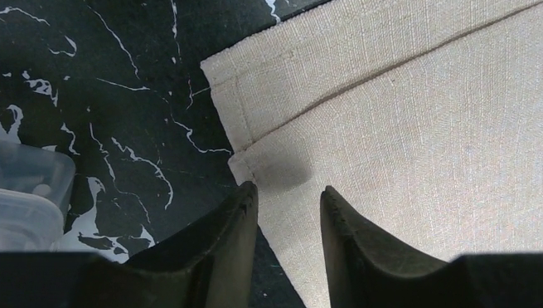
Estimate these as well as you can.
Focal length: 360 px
For this image, determine the depth of point [298, 129]. No need to be exact. Answer in a sentence.
Answer: Point [298, 129] sits 15 centimeters from the camera.
Range to point [322, 142]? No need to be exact. Answer in a sentence.
Answer: The depth at point [322, 142] is 16 centimeters.
What's the distance to point [73, 299] from the camera position? No need to be exact. Answer in a sentence.
Answer: Measured from the camera, point [73, 299] is 3 centimeters away.
Give me the depth of point [283, 202]. No need to be exact. Answer in a sentence.
Answer: The camera is separated from point [283, 202] by 17 centimeters.
